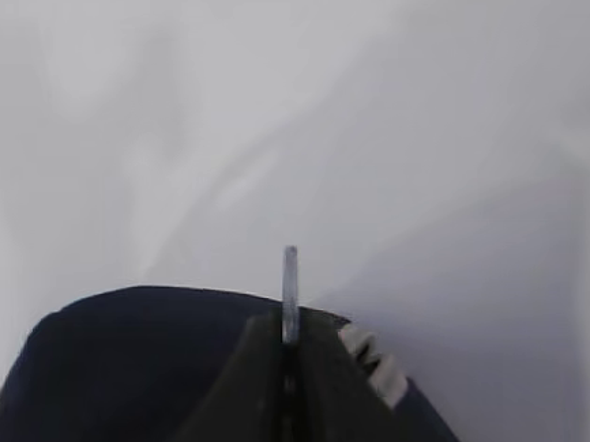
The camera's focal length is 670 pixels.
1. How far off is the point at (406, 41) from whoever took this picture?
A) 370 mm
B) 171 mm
A)
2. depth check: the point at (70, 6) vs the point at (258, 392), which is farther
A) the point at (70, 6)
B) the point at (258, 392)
A)
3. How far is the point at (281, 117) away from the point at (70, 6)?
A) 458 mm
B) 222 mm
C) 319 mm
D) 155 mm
B)
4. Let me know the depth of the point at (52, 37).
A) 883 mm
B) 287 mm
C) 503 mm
C)
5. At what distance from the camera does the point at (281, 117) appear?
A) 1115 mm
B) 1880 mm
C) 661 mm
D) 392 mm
D)
